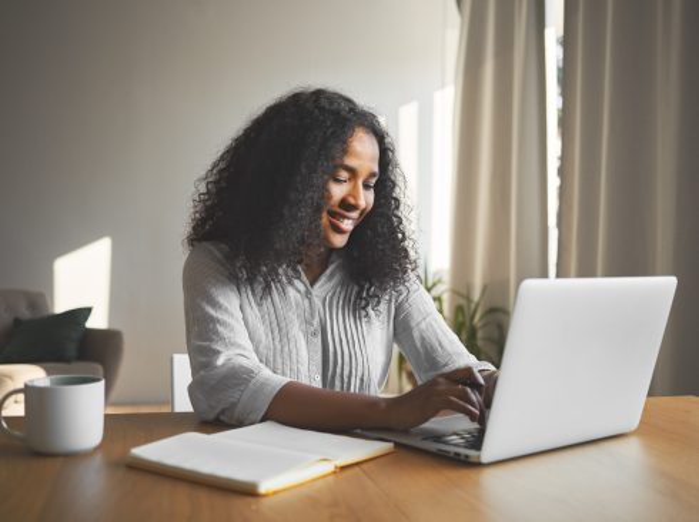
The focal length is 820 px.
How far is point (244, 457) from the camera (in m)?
0.985
